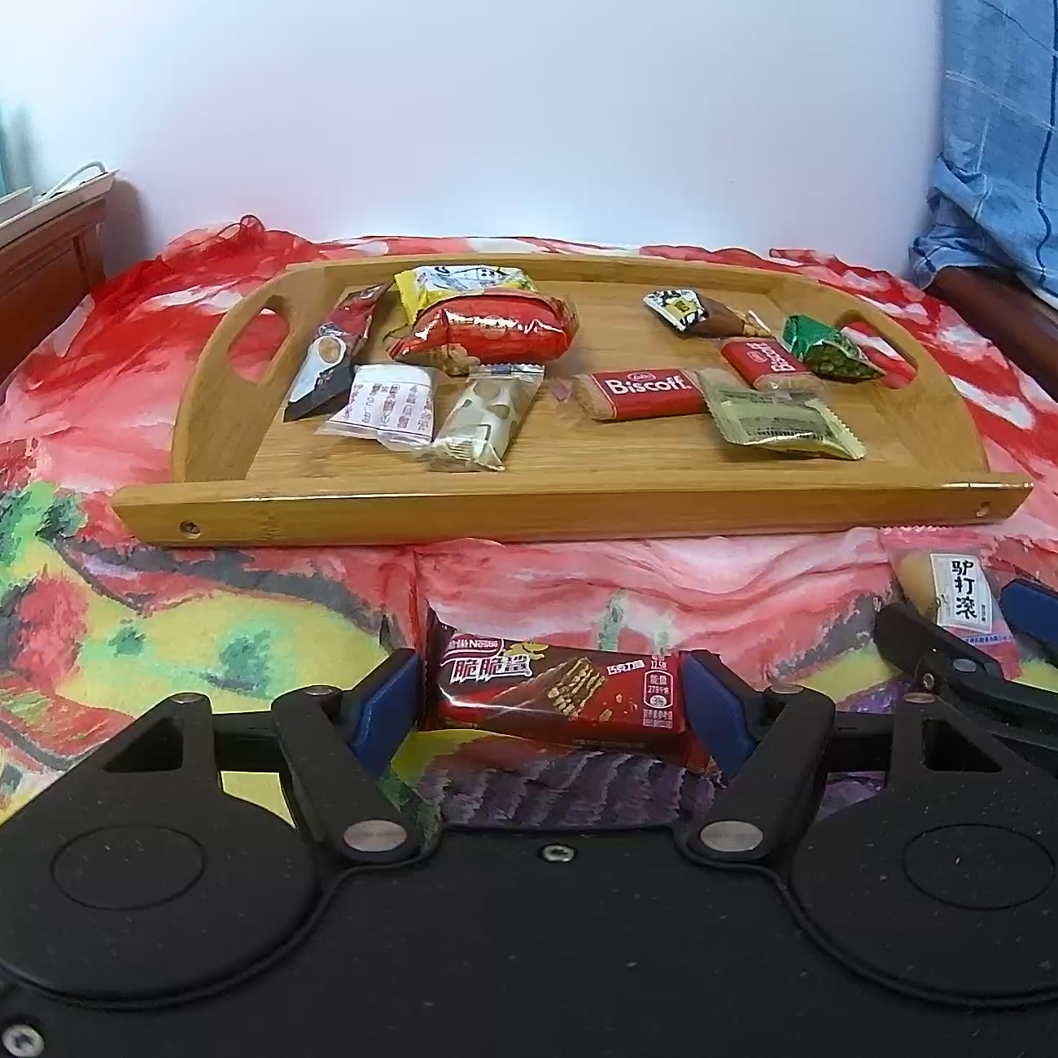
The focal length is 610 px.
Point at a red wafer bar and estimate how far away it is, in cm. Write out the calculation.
Pixel: (526, 688)
Edge pixels: (560, 743), (574, 648)
Apparent span = sqrt((574 - 560)**2 + (743 - 648)**2) = 96 px
Physical span ~ 2.2 cm
Distance from the camera = focal length * physical span / apparent span = 610 * 2.2 / 96 = 14.0 cm
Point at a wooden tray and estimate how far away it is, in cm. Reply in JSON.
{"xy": [233, 456], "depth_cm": 21.7}
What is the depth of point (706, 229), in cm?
61.5
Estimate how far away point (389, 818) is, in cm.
6.3
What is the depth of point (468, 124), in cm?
52.5
